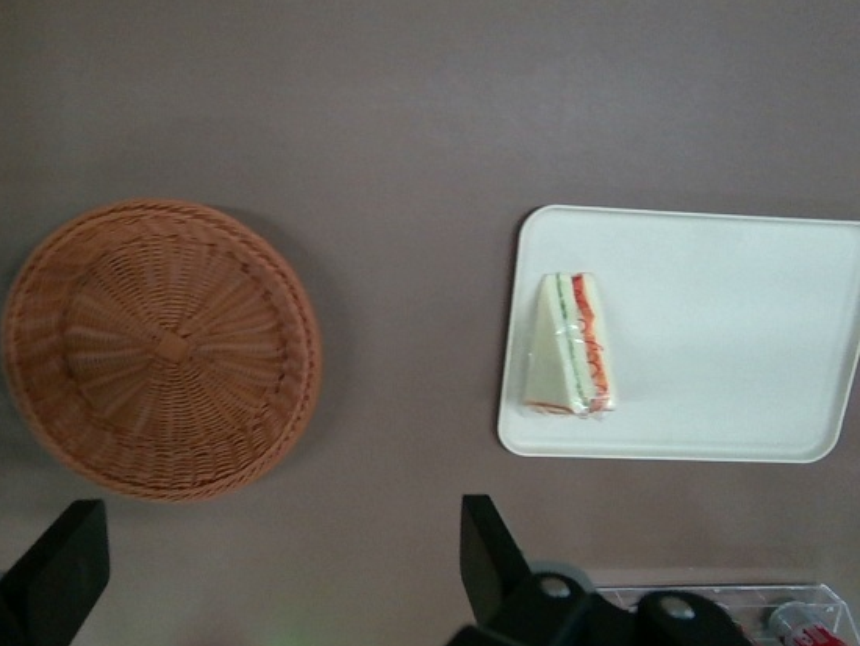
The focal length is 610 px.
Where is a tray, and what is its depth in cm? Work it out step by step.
Pixel: (737, 387)
Endpoints: (674, 459), (687, 212)
Span in the image = sqrt((687 - 674)^2 + (459 - 212)^2) = 247 px
Real span: about 26.9 cm
Distance = focal length * real span / span in the image = 610 * 26.9 / 247 = 66.4 cm
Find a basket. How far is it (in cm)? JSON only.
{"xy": [163, 349], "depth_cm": 59.5}
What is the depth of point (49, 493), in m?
0.65
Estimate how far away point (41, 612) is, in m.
0.11
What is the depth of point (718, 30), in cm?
56.0
